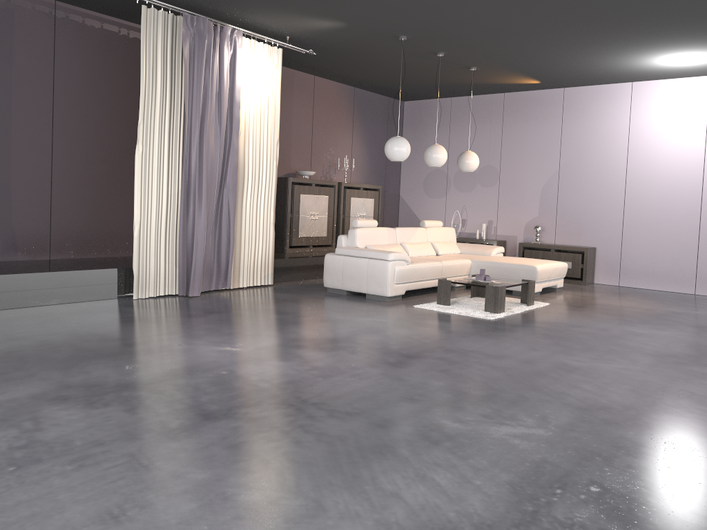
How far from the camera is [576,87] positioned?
943cm

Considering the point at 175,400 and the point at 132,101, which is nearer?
the point at 175,400

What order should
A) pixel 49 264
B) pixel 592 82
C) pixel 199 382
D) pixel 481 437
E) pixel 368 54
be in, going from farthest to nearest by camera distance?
pixel 592 82 > pixel 368 54 > pixel 49 264 > pixel 199 382 > pixel 481 437

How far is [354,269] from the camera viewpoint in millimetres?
6774

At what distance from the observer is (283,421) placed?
2.83 meters

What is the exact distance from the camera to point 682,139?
853 centimetres

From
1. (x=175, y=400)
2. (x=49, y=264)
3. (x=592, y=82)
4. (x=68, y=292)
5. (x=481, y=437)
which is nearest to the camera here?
(x=481, y=437)

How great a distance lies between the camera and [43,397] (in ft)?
9.88

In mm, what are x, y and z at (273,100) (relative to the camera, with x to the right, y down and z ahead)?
(-954, -1594, 7250)

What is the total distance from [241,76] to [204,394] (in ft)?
14.9

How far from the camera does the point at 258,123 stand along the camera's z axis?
23.3ft

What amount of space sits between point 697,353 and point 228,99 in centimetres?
503

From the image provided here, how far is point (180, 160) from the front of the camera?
630cm

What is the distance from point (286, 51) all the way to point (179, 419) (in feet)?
20.2

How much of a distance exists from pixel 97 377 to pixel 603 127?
8.14 meters

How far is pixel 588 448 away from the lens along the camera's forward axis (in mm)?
2678

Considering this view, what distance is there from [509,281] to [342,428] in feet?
13.8

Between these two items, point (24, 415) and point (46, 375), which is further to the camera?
point (46, 375)

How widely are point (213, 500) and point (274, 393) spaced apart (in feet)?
3.92

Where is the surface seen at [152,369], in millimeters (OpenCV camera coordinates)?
(-1182, 792, 3591)

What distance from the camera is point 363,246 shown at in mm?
7162

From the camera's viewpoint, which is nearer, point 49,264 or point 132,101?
point 49,264

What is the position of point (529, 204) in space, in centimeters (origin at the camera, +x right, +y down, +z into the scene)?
(286, -49, 991)
